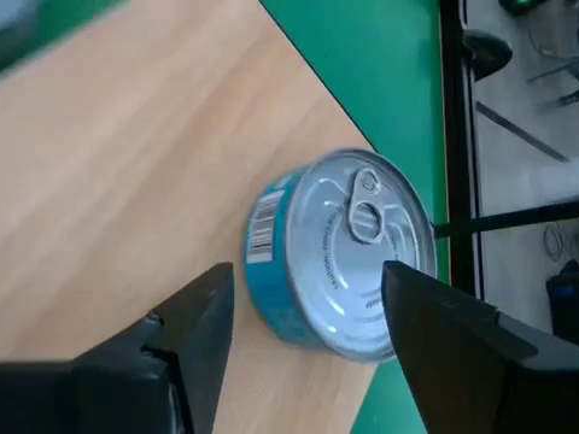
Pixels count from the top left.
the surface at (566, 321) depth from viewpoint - 241.4 centimeters
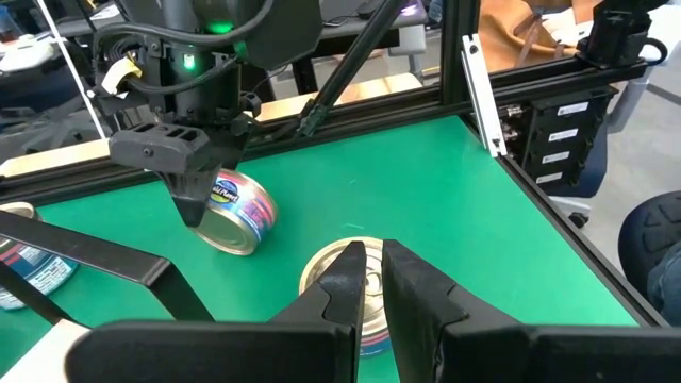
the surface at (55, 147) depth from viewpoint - 209.6 centimeters
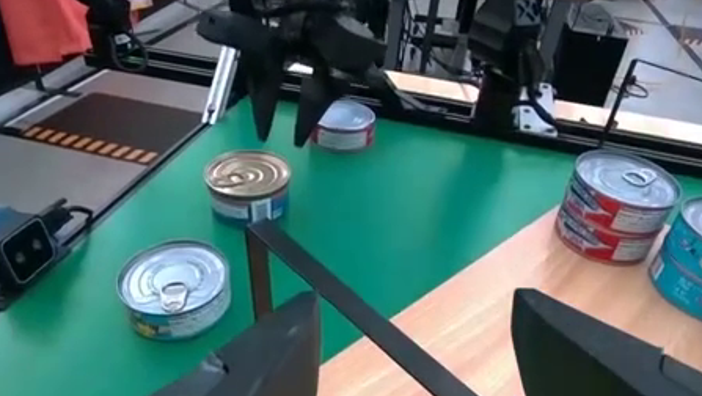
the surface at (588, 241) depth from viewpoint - 43.5 centimeters
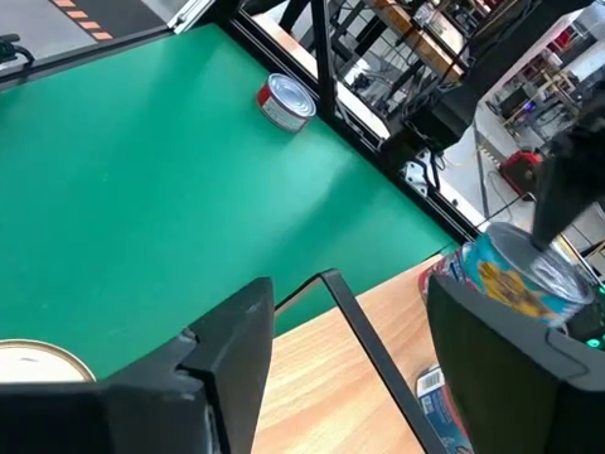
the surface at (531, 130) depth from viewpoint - 429.3 centimeters
